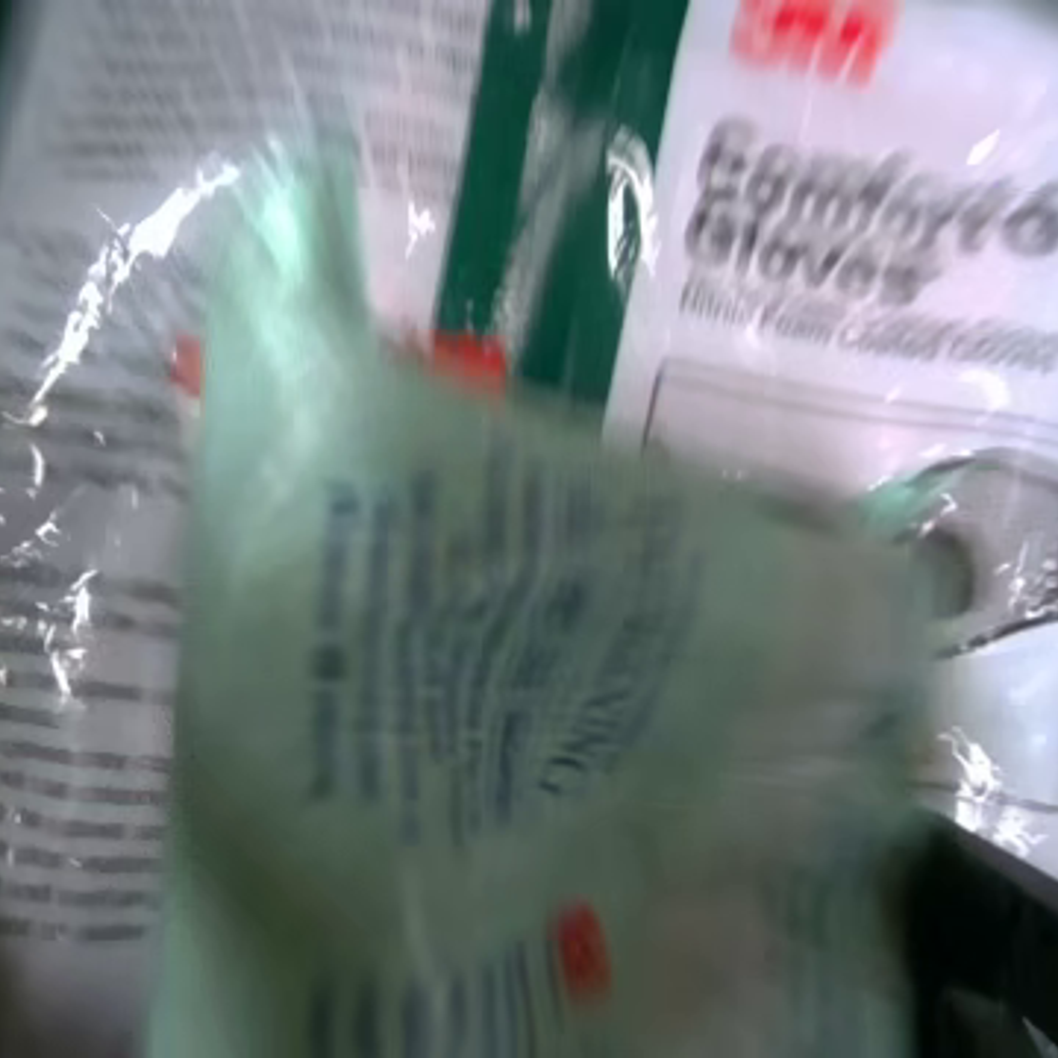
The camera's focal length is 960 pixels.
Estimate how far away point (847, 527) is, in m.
0.094
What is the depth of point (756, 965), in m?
0.085
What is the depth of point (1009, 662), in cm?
9.4
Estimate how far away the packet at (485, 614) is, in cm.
9.0
